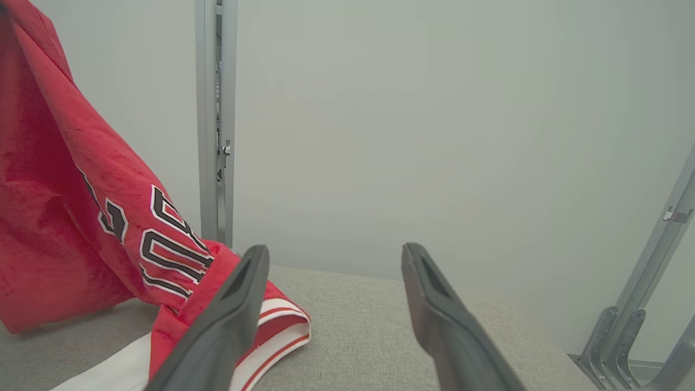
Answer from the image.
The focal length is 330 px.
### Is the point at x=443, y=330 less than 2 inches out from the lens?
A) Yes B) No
B) No

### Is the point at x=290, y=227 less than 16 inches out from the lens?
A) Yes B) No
B) No

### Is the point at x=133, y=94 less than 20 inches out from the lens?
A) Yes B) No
B) No

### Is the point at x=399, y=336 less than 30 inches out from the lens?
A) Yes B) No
A) Yes

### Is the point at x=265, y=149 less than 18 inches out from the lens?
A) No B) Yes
A) No

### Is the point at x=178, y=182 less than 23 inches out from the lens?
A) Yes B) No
B) No

